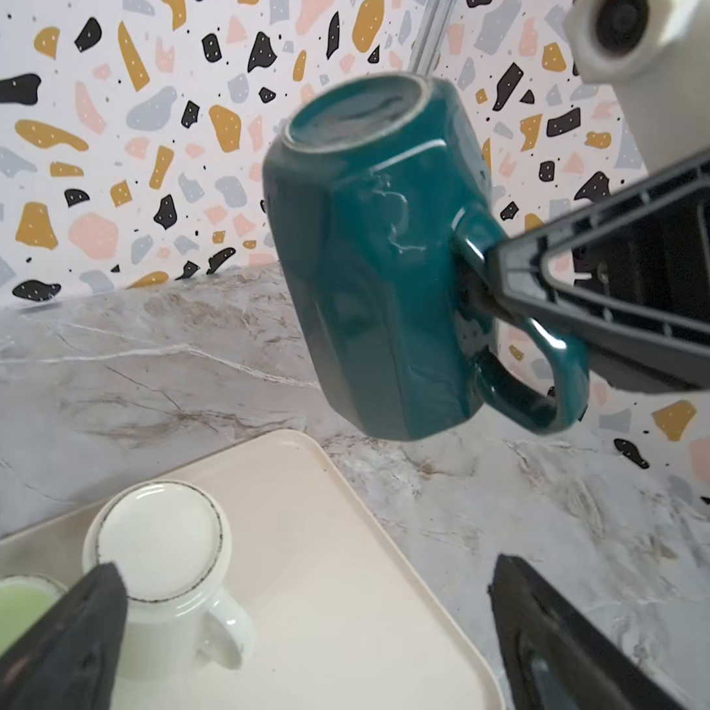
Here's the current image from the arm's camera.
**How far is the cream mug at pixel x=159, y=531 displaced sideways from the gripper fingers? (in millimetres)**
Left 88 mm

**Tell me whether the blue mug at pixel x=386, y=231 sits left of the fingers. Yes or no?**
No

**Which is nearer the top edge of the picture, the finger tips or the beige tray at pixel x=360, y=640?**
The finger tips

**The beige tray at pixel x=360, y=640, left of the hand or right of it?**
Right

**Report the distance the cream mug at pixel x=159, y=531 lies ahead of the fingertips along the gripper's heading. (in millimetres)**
About 118 mm

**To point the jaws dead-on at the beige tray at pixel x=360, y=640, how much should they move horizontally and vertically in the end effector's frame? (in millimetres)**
Right 35 mm and down 239 mm

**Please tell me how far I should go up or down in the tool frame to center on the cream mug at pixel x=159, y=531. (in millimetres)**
Down 124 mm

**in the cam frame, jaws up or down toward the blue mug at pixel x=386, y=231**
Up

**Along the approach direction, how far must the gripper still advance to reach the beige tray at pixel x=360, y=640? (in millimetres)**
About 128 mm

